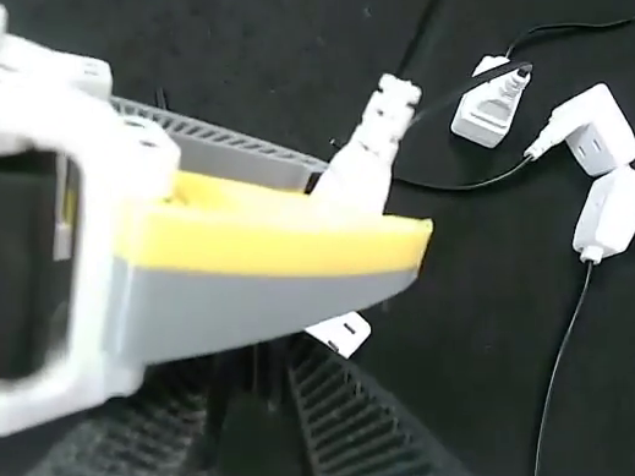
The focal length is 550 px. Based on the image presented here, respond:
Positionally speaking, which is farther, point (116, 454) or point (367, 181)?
point (367, 181)

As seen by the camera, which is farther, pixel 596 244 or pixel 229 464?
pixel 596 244

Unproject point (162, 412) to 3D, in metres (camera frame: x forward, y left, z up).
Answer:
(0.094, 0.027, -0.030)

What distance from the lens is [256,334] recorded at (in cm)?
8.5

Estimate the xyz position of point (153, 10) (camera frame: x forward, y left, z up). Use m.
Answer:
(0.321, 0.095, 0.131)

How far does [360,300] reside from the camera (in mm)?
96

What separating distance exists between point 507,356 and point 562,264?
66 millimetres

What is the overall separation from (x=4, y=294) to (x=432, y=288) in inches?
10.19

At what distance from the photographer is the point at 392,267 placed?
10.1 cm

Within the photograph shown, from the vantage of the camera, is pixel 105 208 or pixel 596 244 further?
pixel 596 244

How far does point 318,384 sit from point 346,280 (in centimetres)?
2.5

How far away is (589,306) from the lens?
1.063 feet

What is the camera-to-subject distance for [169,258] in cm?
7.1

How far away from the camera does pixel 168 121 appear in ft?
0.439

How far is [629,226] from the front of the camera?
319mm

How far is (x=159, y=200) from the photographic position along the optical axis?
0.071m

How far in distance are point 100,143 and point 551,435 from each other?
298 mm

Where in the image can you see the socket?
(339, 332)
